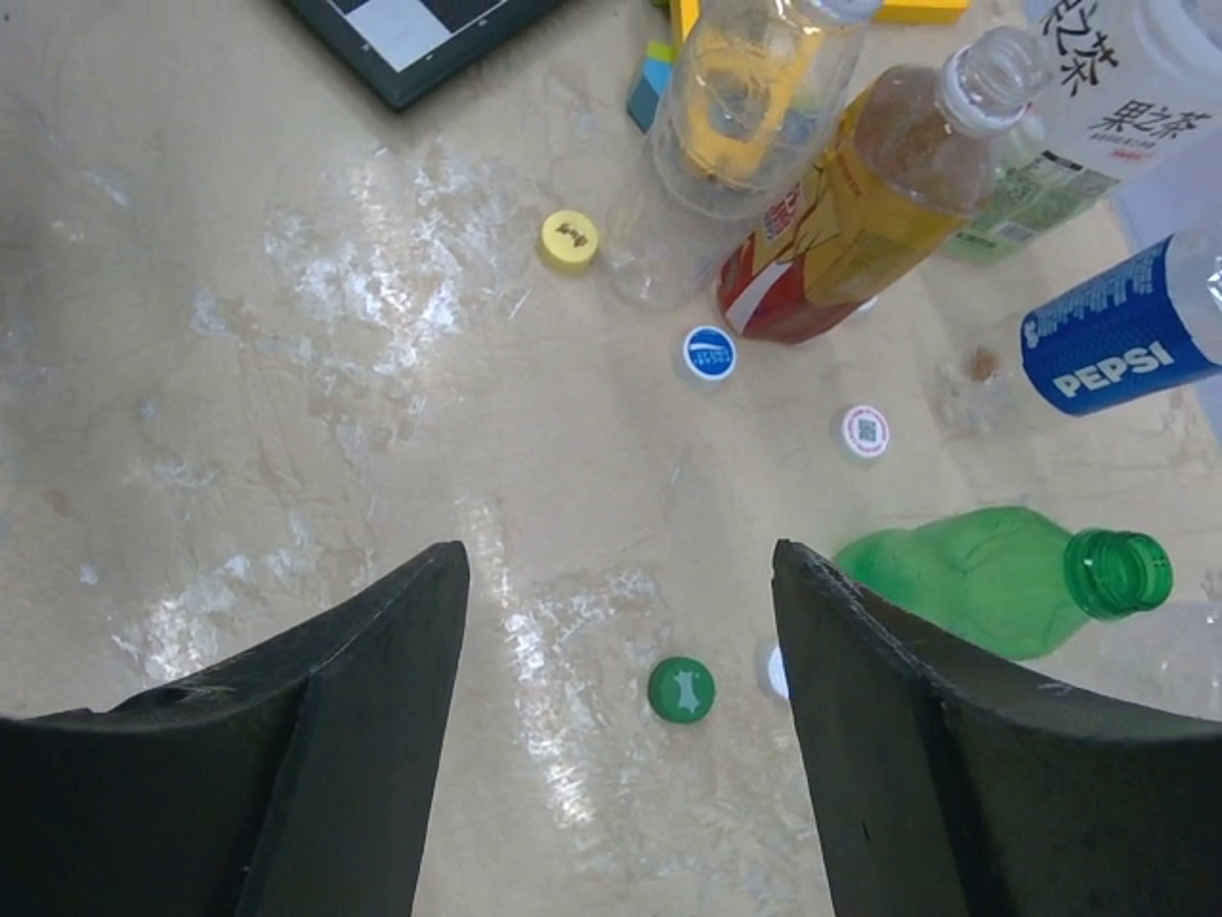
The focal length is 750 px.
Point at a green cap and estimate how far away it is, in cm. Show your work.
Location: (680, 682)
Opposite edges: (648, 690), (715, 690)
Apparent span = 715 − 648 = 67 px
Physical span ≈ 3.1 cm
Depth = focal length × physical span / apparent span = 750 × 3.1 / 67 = 34.7 cm
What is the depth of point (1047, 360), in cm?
35.9
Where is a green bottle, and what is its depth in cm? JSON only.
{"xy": [999, 574], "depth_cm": 28.2}
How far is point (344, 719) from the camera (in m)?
0.09
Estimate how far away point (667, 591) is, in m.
0.36
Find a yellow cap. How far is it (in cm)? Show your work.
Location: (566, 237)
Opposite edges: (554, 268), (581, 215)
Apparent span = √((581 − 554)² + (268 − 215)²) = 59 px
Physical span ≈ 3.1 cm
Depth = focal length × physical span / apparent span = 750 × 3.1 / 59 = 39.4 cm
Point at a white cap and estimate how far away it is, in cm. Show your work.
Location: (863, 425)
Opposite edges: (863, 405), (863, 459)
Apparent span = 459 − 405 = 54 px
Physical span ≈ 2.9 cm
Depth = focal length × physical span / apparent span = 750 × 2.9 / 54 = 40.3 cm
